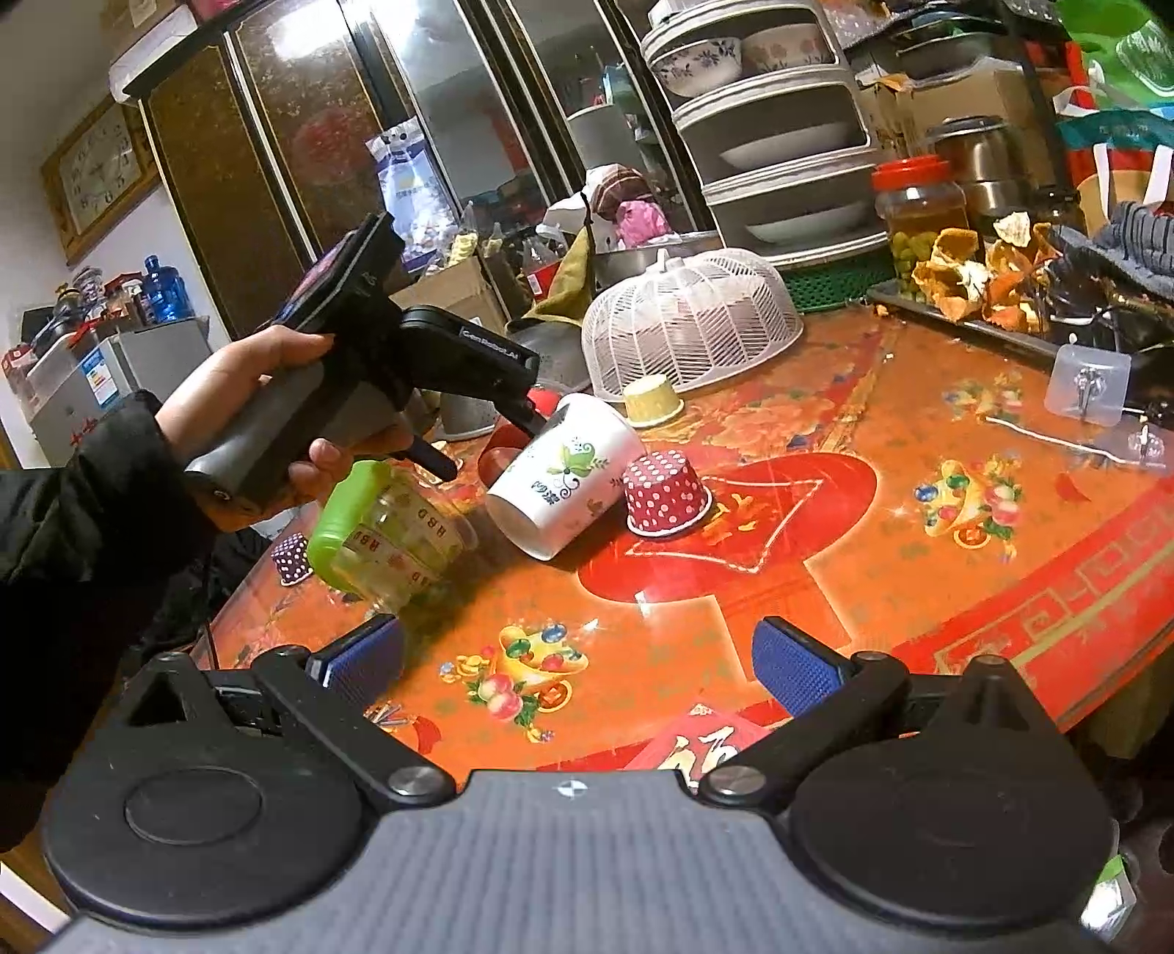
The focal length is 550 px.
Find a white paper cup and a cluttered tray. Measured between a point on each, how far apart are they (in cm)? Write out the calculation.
White paper cup: pixel (564, 478), depth ≈ 28.6 cm
Cluttered tray: pixel (882, 293), depth ≈ 45.0 cm
Offset in the image plane ≈ 35.7 cm
Depth offset = 45.0 − 28.6 = 16.4 cm
Straight-line distance = √(offset in the image plane² + depth offset²) = √(35.7² + 16.4²) = 39.3 cm
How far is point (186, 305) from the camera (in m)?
1.537
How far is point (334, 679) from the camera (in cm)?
9.1
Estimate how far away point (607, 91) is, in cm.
103.6
